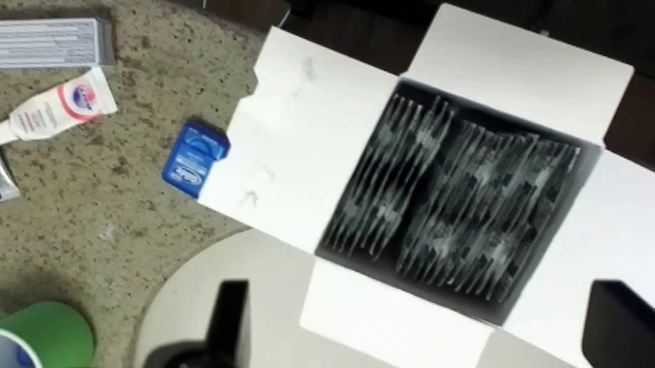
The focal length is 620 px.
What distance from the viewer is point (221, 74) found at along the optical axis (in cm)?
46.6

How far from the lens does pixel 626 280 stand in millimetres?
292

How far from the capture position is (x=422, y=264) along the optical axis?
34.0cm

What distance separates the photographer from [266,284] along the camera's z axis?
488 millimetres

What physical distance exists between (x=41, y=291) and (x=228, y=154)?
0.298 meters

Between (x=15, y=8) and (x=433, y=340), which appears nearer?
(x=433, y=340)

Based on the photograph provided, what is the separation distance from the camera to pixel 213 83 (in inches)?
18.41

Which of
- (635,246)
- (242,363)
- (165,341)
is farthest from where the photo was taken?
(165,341)

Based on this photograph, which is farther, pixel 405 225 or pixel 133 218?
pixel 133 218

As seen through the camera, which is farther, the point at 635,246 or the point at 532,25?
the point at 532,25

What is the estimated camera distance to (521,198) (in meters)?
0.331

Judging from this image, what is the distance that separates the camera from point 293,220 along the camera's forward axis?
31.1cm

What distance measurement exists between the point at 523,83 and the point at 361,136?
0.078 meters

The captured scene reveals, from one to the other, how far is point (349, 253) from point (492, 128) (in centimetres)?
10.6

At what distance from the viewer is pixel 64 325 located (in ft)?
1.559

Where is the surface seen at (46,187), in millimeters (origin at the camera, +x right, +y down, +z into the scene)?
(-227, 3, 493)

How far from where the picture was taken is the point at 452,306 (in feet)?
1.034

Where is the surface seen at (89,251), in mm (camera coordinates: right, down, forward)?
(-193, 55, 494)

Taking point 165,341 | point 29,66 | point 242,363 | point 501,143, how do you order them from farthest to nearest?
point 165,341 → point 29,66 → point 501,143 → point 242,363

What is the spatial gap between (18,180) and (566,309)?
41.8 centimetres

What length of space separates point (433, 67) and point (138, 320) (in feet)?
1.078

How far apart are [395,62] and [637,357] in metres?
1.170

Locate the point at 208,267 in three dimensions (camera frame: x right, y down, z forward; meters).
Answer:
(-0.095, 0.067, 0.490)
